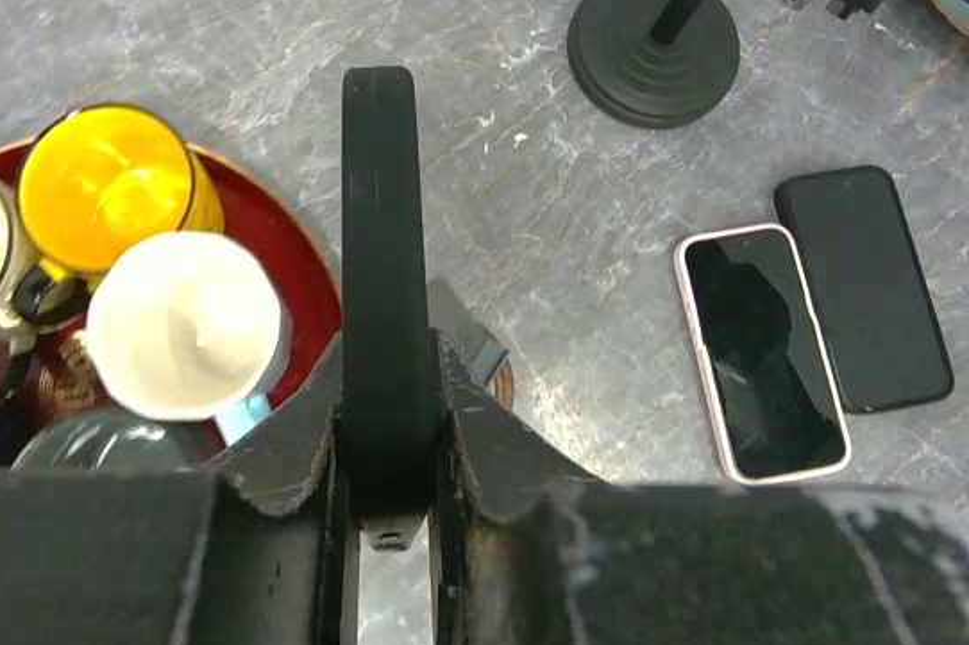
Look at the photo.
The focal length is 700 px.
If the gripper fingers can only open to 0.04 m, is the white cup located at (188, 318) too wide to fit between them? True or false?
True.
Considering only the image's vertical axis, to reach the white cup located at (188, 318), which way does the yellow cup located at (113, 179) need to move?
down
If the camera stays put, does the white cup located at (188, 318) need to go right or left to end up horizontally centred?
right
